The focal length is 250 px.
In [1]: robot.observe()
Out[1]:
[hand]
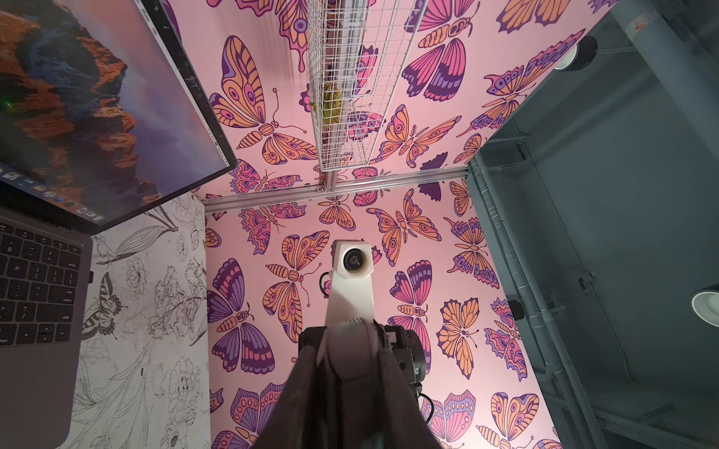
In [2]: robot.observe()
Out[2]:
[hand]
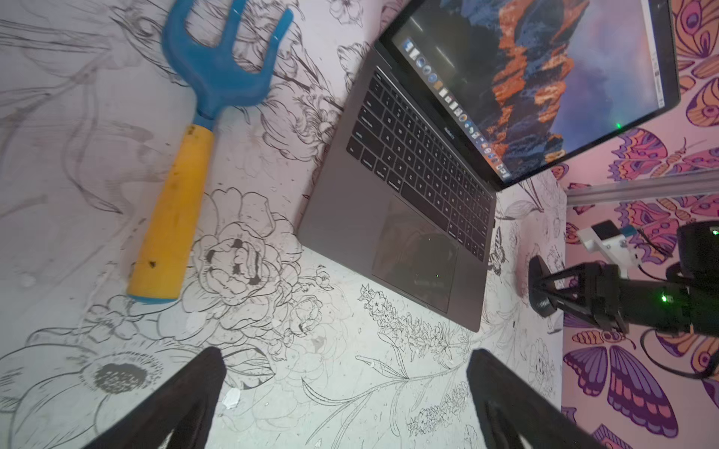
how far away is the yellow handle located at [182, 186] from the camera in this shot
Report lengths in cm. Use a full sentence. The camera's distance to the yellow handle located at [182, 186] comes out to 15.1 cm.
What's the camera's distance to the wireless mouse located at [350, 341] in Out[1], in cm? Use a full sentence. The wireless mouse located at [350, 341] in Out[1] appears at a camera distance of 8.5 cm.
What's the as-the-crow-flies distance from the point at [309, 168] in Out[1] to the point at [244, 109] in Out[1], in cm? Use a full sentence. The distance of the point at [309, 168] in Out[1] from the point at [244, 109] in Out[1] is about 27.3 cm.
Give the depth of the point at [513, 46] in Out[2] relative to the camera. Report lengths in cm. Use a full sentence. From the lens, the point at [513, 46] in Out[2] is about 25.9 cm away.
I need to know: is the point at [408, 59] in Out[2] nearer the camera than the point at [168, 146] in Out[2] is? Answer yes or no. no
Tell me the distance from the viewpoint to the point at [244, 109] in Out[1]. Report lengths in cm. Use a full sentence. From where the picture was taken, the point at [244, 109] in Out[1] is about 51.3 cm away.
